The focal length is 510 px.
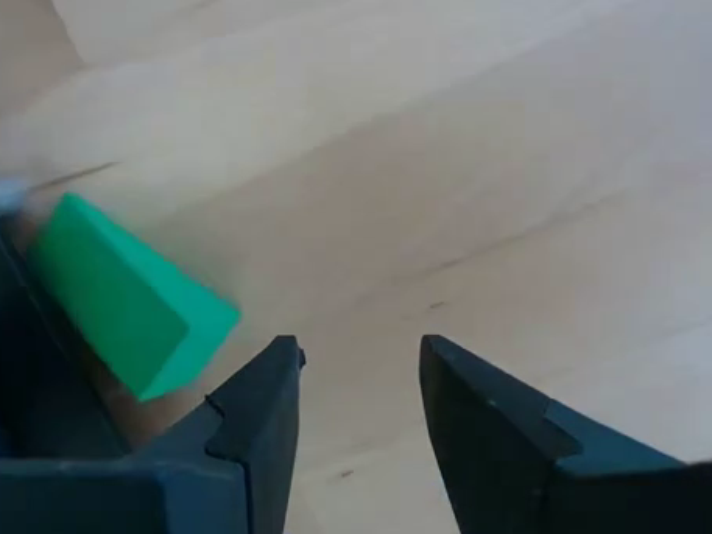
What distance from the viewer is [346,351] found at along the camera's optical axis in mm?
161

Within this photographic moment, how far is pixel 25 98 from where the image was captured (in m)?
0.143

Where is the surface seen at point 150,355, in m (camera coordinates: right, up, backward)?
(-0.058, -0.025, -0.136)

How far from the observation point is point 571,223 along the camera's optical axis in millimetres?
152

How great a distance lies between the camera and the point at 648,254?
0.154 meters

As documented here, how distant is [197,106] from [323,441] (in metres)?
0.114

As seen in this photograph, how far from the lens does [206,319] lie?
142 mm

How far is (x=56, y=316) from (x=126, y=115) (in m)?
0.063

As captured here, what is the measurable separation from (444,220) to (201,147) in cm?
7.5

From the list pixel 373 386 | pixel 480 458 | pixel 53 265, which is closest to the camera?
pixel 480 458

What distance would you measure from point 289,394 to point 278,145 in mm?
83

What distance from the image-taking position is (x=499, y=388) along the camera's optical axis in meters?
0.081

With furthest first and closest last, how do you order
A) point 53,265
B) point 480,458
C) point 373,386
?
point 373,386 → point 53,265 → point 480,458

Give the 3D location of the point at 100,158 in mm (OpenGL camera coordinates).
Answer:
(-78, 34, -147)

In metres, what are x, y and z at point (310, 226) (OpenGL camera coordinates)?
(-0.014, 0.012, -0.152)

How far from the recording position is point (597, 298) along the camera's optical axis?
0.514ft

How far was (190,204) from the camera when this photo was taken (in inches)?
5.93

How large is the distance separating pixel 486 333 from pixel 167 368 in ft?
0.314

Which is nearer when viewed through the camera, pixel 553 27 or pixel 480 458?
pixel 480 458

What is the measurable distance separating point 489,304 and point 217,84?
104mm

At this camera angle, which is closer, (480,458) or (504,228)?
(480,458)

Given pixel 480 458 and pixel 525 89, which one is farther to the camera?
pixel 525 89

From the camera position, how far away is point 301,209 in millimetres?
151
